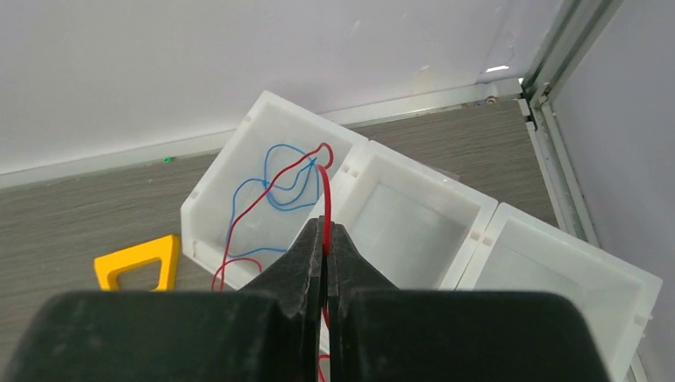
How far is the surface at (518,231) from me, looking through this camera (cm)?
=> 31.4 centimeters
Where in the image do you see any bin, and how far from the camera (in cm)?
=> (209,195), 35.9 centimeters
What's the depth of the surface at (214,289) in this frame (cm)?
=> 40.0 centimeters
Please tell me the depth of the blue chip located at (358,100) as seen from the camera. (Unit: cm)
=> There isn't a blue chip in this view.
